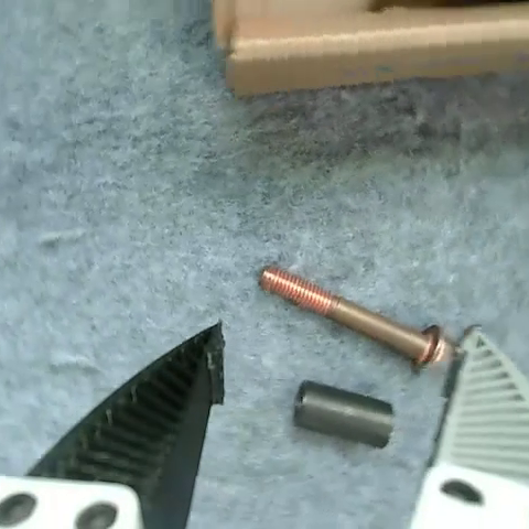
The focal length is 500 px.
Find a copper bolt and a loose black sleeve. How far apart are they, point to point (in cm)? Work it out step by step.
Copper bolt: pixel (352, 315), depth ≈ 18.1 cm
Loose black sleeve: pixel (343, 413), depth ≈ 17.8 cm
Difference in the image plane ≈ 3.5 cm
Depth difference = 18.1 - 17.8 = 0.3 cm
Distance = √(difference in the image plane² + depth difference²) = √(3.5² + 0.3²) = 3.5 cm
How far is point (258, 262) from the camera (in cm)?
18.6
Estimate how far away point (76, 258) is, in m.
0.190
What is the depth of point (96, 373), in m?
0.194
